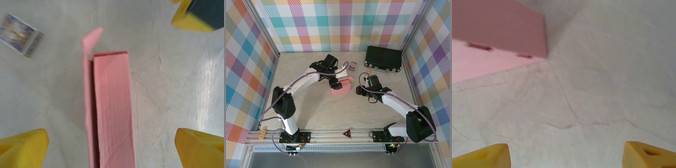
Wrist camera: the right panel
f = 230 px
To line the gripper up with the box at [465, 25] in its own frame, it must move 40 millimetres up.
Projected onto the approach axis, the distance from the fingertips to the box at [465, 25] comes to 50 millimetres.
The sideways correction needed to align the end effector with the box at [465, 25] is 53 millimetres to the left.
